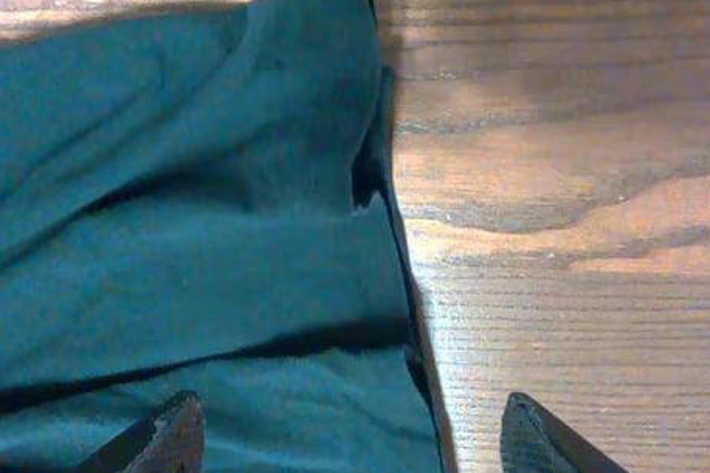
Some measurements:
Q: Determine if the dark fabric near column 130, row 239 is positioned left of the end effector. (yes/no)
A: yes
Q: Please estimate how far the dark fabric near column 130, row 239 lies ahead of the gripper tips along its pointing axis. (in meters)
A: roughly 0.107 metres
